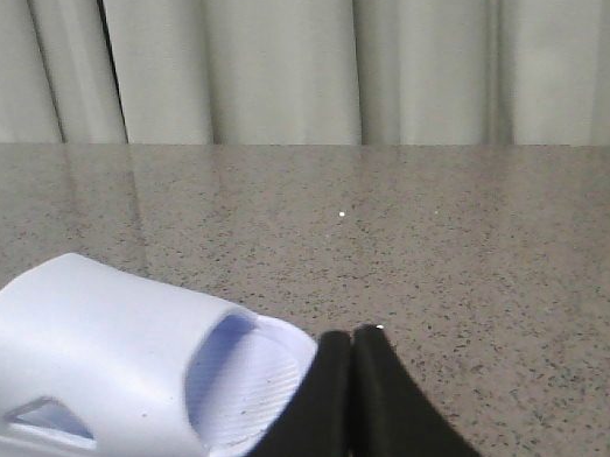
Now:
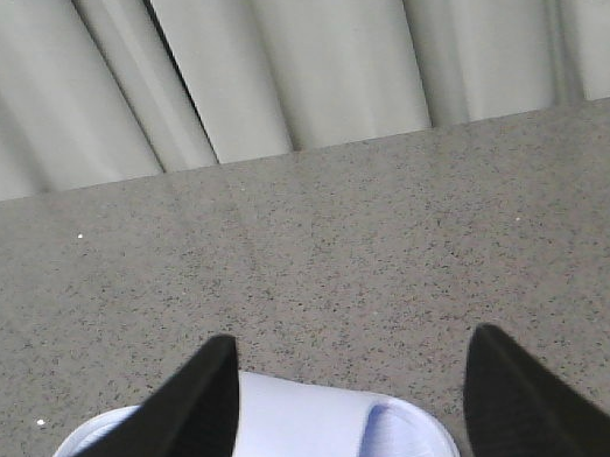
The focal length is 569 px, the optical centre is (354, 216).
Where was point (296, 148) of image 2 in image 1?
[217, 141]
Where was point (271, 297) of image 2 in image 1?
[146, 243]
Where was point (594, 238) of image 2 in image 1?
[511, 233]
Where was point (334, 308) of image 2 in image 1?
[217, 258]
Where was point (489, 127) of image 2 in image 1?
[418, 151]
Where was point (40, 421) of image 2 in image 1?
out of view
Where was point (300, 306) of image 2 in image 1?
[178, 253]
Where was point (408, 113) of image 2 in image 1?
[340, 127]
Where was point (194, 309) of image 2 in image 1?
[49, 244]
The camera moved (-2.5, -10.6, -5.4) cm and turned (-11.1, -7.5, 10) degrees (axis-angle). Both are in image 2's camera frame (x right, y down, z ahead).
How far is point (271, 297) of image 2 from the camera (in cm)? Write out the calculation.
In image 1: (146, 243)
Lens distortion: small
Corrected for the turn = (146, 243) rotated by (11.1, 7.5, -10) degrees = (224, 162)
Disparity in y = 162 - 297 = -135 px
Pixels from centre = 162 - 216 = -54 px
Depth = (focal length * move down - pixels from centre * move ahead) / disparity = (569 * (-10.6) - (-54) * (-5.4)) / (-135) = (-6031.4 - 291.6) / (-135) = -6323 / (-135) = 46.8 cm
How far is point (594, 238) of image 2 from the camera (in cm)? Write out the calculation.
In image 1: (511, 233)
Lens distortion: small
Corrected for the turn = (511, 233) rotated by (11.1, 7.5, -10) degrees = (589, 84)
Disparity in y = 84 - 238 = -154 px
Pixels from centre = 84 - 216 = -132 px
Depth = (focal length * move down - pixels from centre * move ahead) / disparity = (569 * (-10.6) - (-132) * (-5.4)) / (-154) = (-6031.4 - 712.8) / (-154) = -6744.2 / (-154) = 43.8 cm
